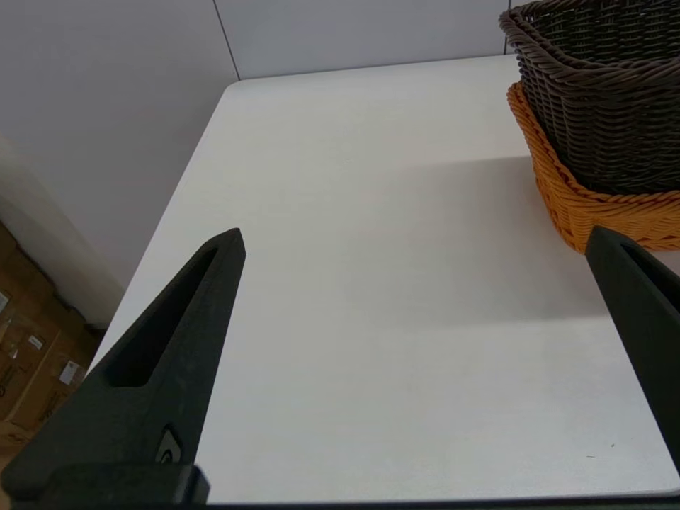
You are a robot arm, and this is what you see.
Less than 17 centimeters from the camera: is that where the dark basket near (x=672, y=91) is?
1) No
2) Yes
1
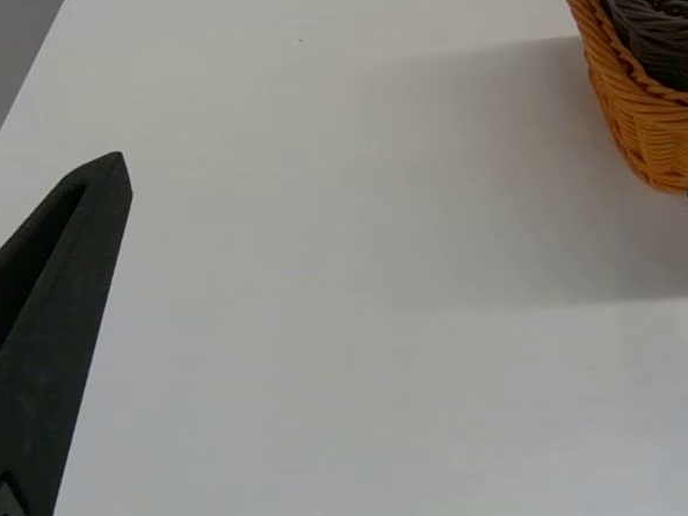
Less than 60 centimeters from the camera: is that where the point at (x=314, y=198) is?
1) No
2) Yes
2
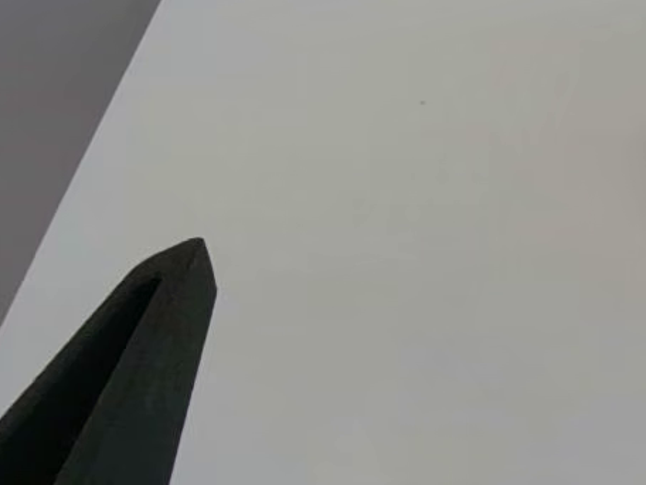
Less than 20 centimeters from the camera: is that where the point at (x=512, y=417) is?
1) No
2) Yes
1
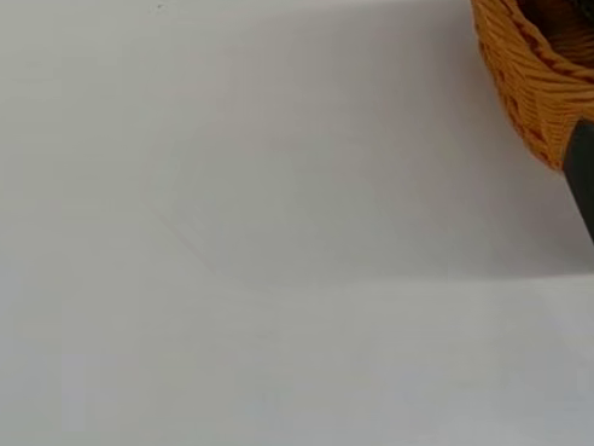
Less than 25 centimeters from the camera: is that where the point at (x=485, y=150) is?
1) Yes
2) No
2
